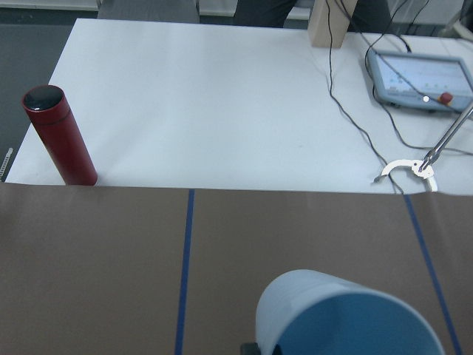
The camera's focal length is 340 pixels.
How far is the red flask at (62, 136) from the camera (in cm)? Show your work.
Actual size: about 6.1 cm
Edges: (44, 146), (78, 129)
Apparent size = sqrt((78 - 44)^2 + (146 - 129)^2) = 38 px
Distance from the camera = focal length * actual size / apparent size = 340 * 6.1 / 38 = 54.6 cm
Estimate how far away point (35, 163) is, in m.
0.72
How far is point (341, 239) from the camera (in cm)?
56.2
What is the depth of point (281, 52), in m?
1.00
